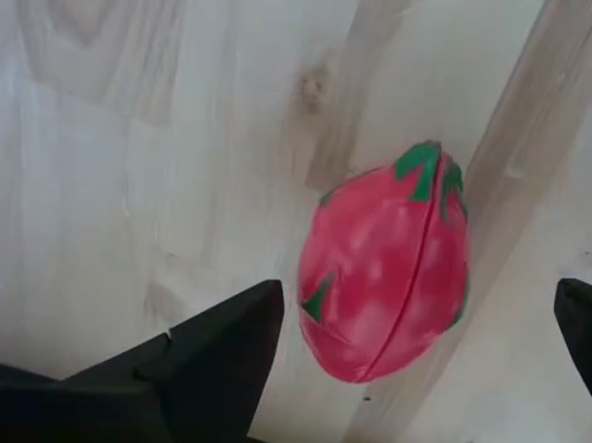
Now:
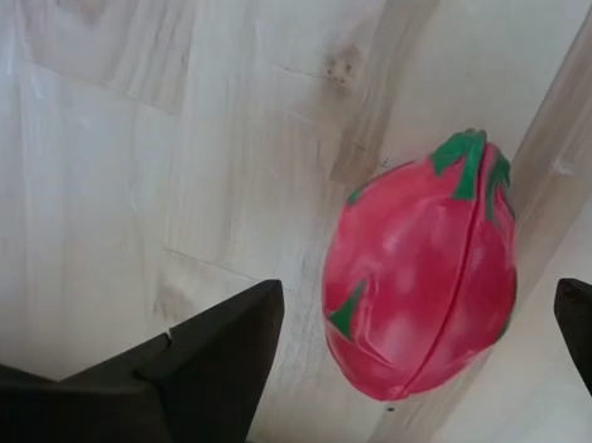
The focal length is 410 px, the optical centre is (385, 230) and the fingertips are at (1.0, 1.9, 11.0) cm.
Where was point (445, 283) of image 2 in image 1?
[404, 274]
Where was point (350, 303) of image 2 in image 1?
[320, 293]
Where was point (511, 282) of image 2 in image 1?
[463, 273]
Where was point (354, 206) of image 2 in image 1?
[325, 208]
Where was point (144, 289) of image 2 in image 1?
[135, 289]
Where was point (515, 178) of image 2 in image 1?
[470, 182]
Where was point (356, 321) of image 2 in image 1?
[326, 308]
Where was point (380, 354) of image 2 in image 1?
[348, 338]
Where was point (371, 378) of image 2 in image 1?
[339, 361]
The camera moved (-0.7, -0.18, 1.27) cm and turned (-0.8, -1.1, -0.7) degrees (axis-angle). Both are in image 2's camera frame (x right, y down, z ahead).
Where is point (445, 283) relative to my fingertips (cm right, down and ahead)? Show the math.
In image 1: (404, 274)
Lens distortion: small
With the camera's turn undone = (404, 274) rotated by (0.8, 1.1, 0.7) degrees = (411, 269)
Shift in x = 411 − 445 = -34 px
Pixels from centre = 411 − 385 = 26 px
Depth = (focal length × move right − pixels from centre × move ahead) / shift = (410 × (-0.7) − 26 × 1.27) / (-34) = (-287 − 33.02) / (-34) = -320.02 / (-34) = 9.4 cm
Right of the camera = (x − centre x) × depth / focal length = (445 − 385) × 9.4 / 410 = 1.4 cm
Down from the camera = (y − centre y) × depth / focal length = (283 − 230) × 9.4 / 410 = 1.2 cm
From the fingertips = (right, down, depth) − fingertips = (1.4, 1.2, 9.4) − (1.0, 1.9, 11.0) = (0.4, -0.7, -1.6) cm
Between the fingers? maybe
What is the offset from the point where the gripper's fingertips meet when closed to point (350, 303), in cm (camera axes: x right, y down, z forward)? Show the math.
In image 1: (320, 293)
Lens distortion: small
With the camera's turn undone = (320, 293) rotated by (0.8, 1.1, 0.7) degrees = (327, 286)
Shift in x = 327 − 350 = -23 px
Pixels from centre = 327 − 385 = -58 px
Depth = (focal length × move right − pixels from centre × move ahead) / shift = (410 × (-0.7) − (-58) × 1.27) / (-23) = (-287 − (-73.66)) / (-23) = -213.34 / (-23) = 9.3 cm
Right of the camera = (x − centre x) × depth / focal length = (350 − 385) × 9.3 / 410 = -0.8 cm
Down from the camera = (y − centre y) × depth / focal length = (303 − 230) × 9.3 / 410 = 1.7 cm
From the fingertips = (right, down, depth) − fingertips = (-0.8, 1.7, 9.3) − (1.0, 1.9, 11.0) = (-1.8, -0.2, -1.7) cm
Between the fingers? yes
